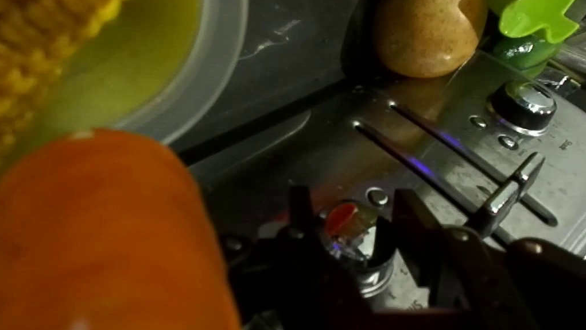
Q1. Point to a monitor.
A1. not found

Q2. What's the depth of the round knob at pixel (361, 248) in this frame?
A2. 6.3in

